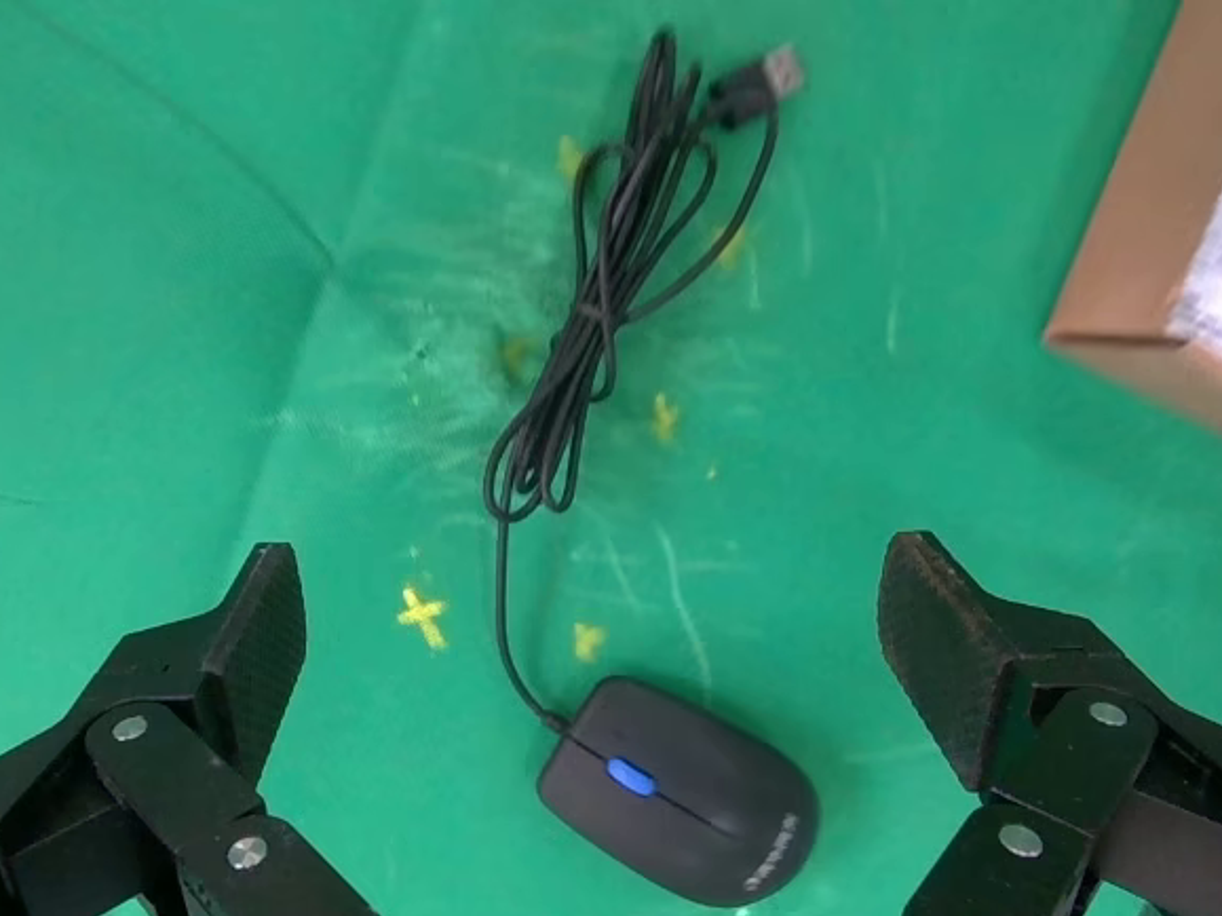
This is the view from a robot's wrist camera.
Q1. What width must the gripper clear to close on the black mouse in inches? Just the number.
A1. 2.2

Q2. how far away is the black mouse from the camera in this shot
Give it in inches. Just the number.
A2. 11.4

